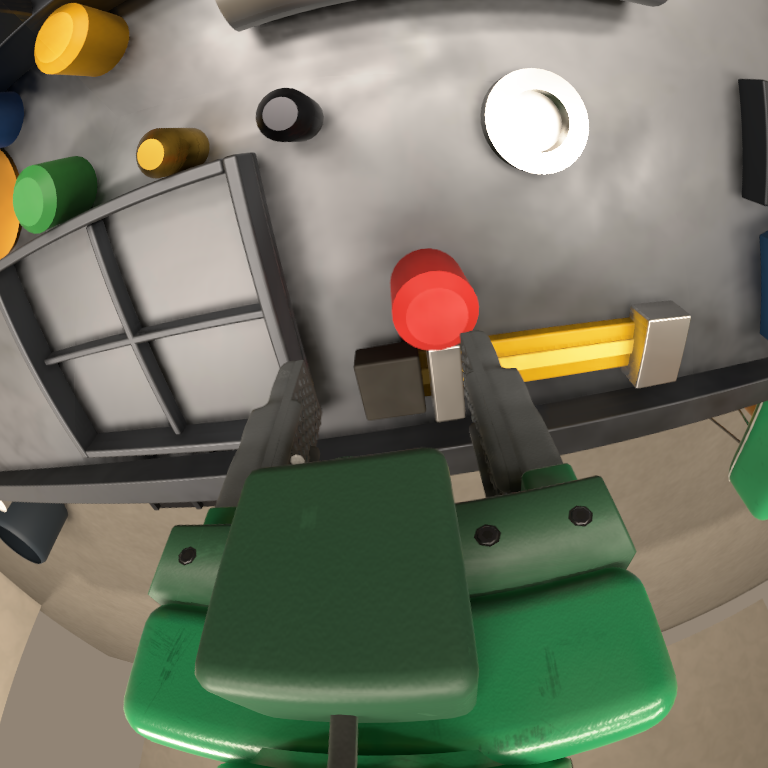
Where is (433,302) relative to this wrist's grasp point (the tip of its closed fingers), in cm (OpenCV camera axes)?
(2.3, -3.5, 2.6)

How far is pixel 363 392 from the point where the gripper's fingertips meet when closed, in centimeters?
8.9

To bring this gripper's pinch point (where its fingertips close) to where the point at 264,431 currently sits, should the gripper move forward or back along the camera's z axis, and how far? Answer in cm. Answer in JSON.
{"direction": "back", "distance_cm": 4.1}

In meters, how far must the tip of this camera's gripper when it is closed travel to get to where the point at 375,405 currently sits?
0.095

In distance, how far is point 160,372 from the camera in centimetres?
24.9

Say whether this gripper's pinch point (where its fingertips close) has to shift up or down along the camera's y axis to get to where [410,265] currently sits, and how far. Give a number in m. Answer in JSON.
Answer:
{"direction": "up", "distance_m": 0.058}

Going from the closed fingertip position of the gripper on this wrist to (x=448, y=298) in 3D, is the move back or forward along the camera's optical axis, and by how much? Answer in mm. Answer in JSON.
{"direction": "forward", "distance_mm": 25}

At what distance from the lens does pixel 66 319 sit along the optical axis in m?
0.224

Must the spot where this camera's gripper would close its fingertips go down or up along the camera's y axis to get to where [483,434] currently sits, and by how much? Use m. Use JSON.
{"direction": "down", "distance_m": 0.017}

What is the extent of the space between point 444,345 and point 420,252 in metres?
0.056

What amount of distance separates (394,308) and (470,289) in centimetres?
3.9

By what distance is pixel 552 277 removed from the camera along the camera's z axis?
22.4 centimetres

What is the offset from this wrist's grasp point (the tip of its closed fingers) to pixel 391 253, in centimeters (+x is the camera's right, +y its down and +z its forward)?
(0.3, -7.1, 5.9)

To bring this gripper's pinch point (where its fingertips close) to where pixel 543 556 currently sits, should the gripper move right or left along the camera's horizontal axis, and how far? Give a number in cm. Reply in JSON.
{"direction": "right", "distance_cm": 2.6}

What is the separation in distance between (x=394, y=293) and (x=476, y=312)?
4.2 centimetres

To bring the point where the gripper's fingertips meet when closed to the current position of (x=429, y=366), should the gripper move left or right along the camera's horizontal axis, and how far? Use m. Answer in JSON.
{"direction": "right", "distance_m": 0.026}

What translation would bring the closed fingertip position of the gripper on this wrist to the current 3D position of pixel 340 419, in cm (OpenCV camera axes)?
(-3.3, 3.0, 12.8)

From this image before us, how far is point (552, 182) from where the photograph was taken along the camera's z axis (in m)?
0.191

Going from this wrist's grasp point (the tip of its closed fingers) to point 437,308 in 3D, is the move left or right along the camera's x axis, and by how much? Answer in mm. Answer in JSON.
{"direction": "right", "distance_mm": 25}

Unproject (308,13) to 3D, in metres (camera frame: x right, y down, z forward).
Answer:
(-0.039, -0.191, 0.137)
